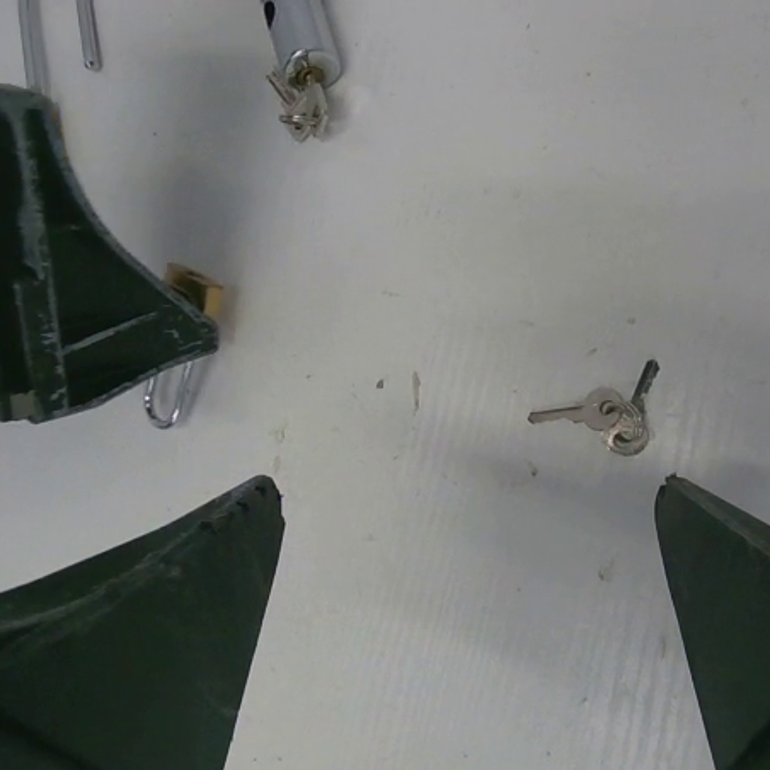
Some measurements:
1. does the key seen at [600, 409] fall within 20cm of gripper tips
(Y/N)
Y
